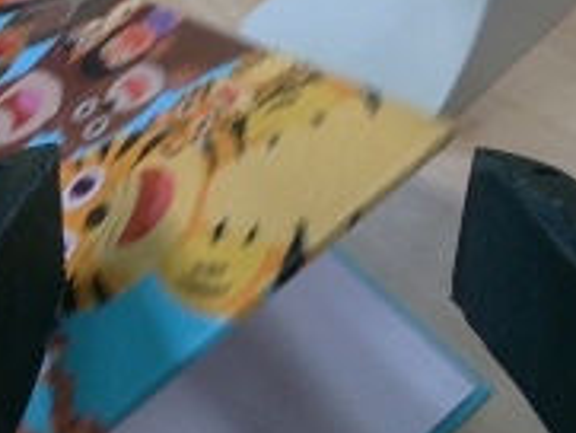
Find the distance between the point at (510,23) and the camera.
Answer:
Looks like 7.7 in.
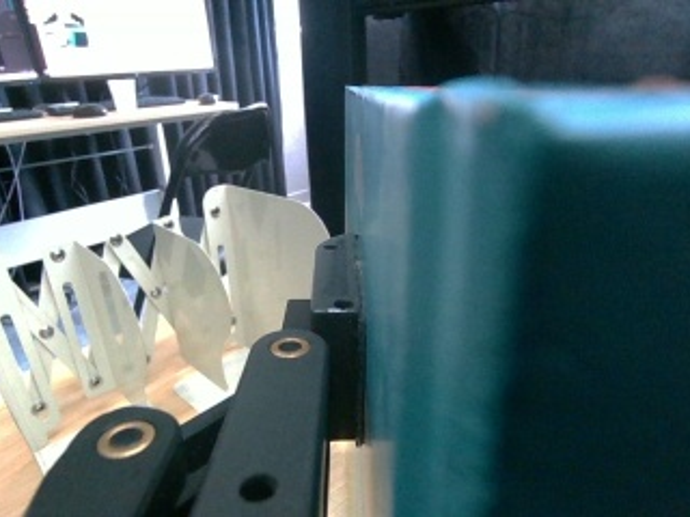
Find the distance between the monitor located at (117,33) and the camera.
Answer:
Looks like 65.5 in.
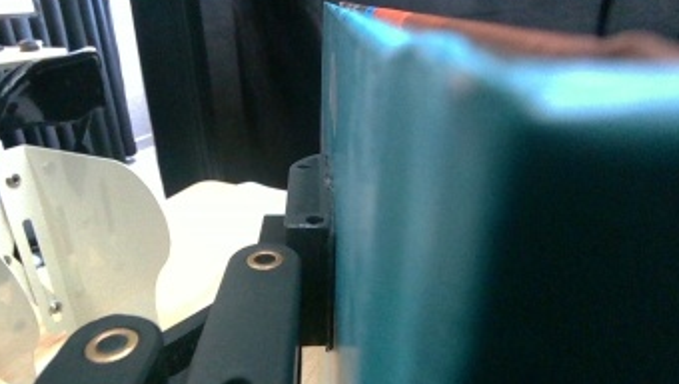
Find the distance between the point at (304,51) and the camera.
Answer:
Looks like 55.0 in.
